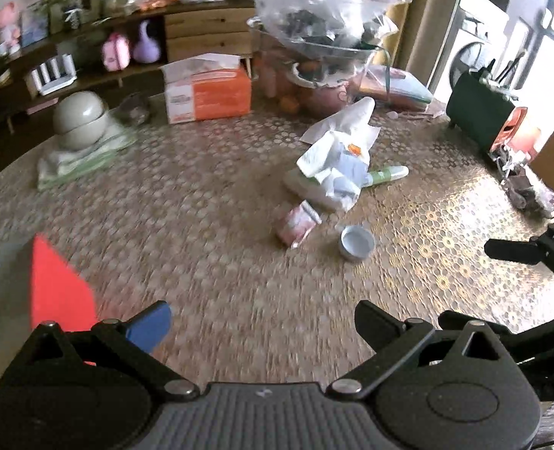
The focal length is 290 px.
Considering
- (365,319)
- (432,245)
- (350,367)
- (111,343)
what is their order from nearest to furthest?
1. (111,343)
2. (365,319)
3. (350,367)
4. (432,245)

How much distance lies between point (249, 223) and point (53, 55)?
1.755 metres

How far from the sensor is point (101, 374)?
0.175ft

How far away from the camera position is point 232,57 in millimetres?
384

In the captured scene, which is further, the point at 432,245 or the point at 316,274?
the point at 432,245

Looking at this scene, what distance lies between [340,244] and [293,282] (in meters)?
0.069

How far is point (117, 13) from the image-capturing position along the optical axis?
3.235ft

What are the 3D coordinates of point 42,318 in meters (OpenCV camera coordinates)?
(-0.153, 0.060, 0.133)

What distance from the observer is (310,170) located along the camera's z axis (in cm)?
31.4

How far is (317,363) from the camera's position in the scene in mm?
234

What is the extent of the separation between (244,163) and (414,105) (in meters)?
0.412

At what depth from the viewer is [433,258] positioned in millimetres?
318

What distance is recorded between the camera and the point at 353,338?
0.252 m

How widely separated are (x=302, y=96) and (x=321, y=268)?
0.295m

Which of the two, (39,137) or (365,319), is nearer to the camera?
(365,319)

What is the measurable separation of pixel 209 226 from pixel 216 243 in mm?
24

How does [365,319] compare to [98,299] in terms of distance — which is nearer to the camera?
[365,319]

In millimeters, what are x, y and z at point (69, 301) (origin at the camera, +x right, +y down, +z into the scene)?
(-169, 61, 183)

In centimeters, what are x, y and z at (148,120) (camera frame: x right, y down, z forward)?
(-21.2, -17.8, 42.4)

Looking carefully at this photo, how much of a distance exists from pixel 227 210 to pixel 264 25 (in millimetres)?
295

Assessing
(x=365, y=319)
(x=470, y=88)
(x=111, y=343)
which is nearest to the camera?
(x=111, y=343)

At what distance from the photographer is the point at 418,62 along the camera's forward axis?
1.335 metres

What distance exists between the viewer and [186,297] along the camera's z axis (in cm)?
25.8
